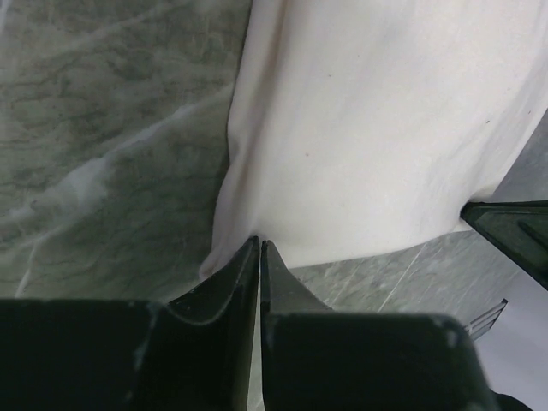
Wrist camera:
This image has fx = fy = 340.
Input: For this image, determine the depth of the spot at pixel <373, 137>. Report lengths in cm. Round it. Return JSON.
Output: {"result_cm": 16}
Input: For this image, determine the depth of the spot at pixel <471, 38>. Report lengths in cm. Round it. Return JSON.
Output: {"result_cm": 16}
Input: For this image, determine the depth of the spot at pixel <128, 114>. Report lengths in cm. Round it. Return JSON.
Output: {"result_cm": 10}
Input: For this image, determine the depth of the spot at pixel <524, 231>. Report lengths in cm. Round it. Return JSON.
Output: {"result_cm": 25}
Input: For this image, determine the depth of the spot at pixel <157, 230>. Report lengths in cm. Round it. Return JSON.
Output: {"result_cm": 12}
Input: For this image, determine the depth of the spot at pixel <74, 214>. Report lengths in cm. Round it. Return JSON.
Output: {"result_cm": 10}
